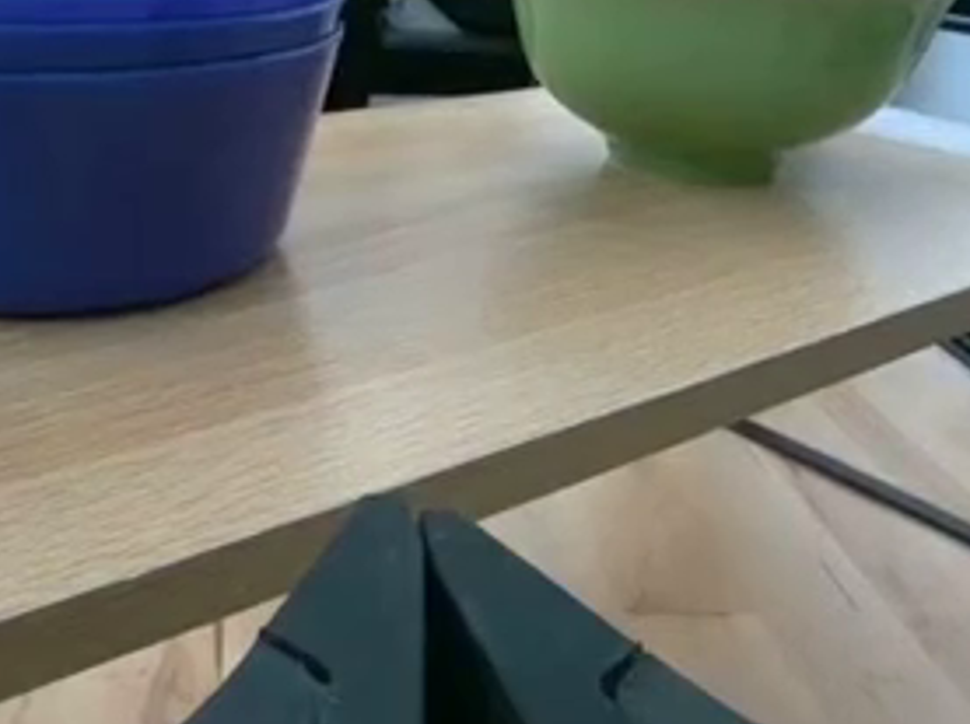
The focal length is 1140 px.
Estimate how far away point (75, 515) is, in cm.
14.2
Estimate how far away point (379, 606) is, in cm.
8.1
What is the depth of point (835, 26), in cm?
25.9
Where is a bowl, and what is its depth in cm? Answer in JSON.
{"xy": [730, 40], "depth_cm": 26.4}
